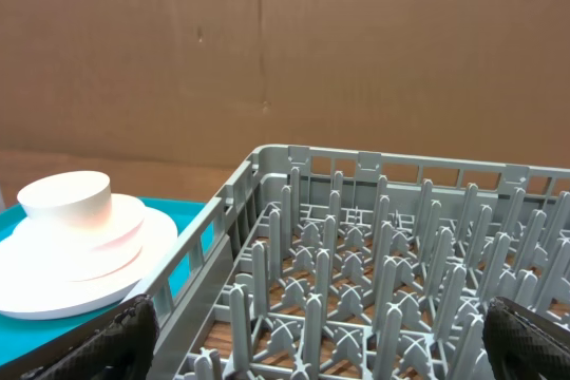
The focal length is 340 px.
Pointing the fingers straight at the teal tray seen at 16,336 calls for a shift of 260 mm left and 165 mm down.
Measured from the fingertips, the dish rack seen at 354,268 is 275 mm away.
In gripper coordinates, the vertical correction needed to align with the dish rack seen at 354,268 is 157 mm down.
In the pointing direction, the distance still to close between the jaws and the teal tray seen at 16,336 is 139 mm.
